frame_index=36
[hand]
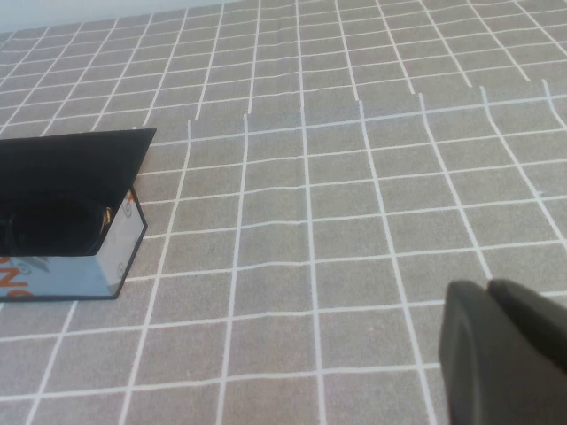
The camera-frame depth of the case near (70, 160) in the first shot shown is 15 inches.
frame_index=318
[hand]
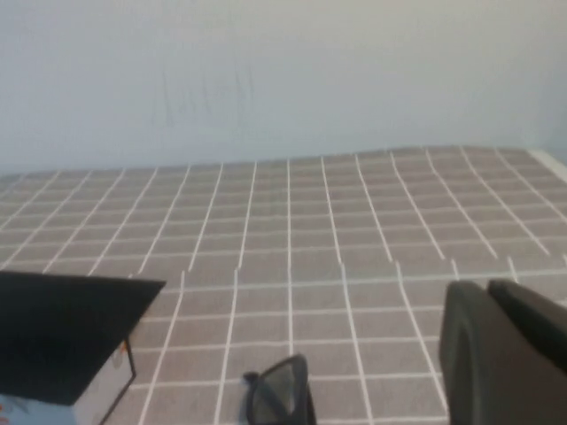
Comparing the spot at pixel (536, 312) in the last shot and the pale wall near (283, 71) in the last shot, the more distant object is the pale wall near (283, 71) in the last shot.
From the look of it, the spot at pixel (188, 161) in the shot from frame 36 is 17 inches from the camera.
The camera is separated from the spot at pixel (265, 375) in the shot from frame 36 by 11 inches.
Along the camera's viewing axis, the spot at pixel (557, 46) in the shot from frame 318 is 28 inches out.
